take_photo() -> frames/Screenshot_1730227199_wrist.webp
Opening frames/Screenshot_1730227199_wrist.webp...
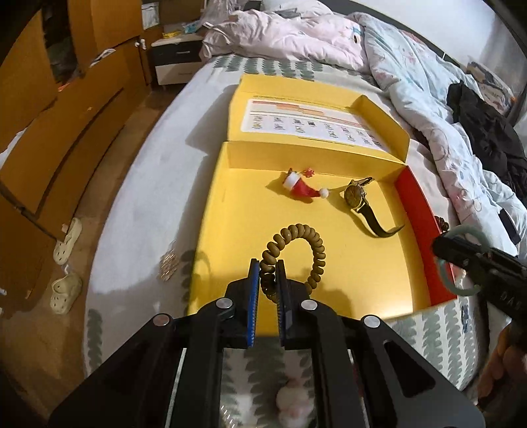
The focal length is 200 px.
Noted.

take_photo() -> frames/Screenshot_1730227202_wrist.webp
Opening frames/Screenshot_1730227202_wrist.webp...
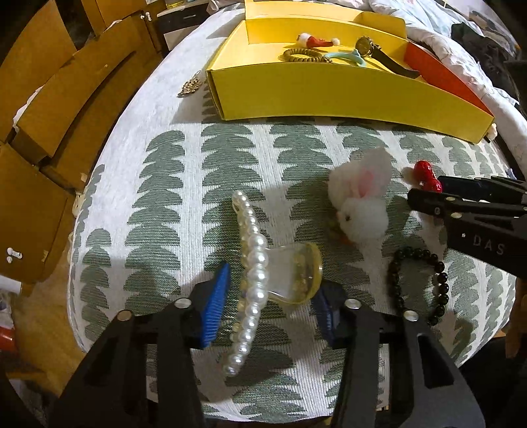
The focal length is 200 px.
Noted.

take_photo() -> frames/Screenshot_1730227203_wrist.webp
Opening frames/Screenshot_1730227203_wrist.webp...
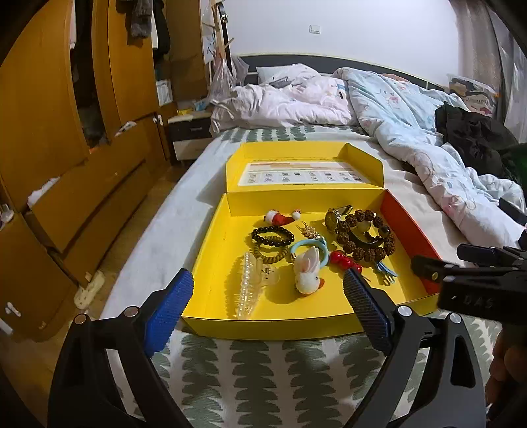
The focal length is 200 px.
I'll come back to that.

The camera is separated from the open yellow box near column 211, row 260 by 282 millimetres.
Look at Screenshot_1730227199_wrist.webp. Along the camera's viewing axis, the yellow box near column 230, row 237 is 258 millimetres out.
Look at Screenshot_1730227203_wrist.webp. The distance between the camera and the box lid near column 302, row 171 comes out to 460 millimetres.
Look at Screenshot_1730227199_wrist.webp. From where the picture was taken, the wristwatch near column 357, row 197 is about 270 millimetres away.
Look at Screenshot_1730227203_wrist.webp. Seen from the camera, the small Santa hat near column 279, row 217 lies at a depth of 350 millimetres.
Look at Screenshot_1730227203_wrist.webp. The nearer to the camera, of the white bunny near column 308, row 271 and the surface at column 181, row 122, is the white bunny near column 308, row 271.
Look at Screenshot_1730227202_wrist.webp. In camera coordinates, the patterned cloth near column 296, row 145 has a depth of 166 millimetres.
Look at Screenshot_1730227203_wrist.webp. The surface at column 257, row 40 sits 1192 millimetres from the camera.
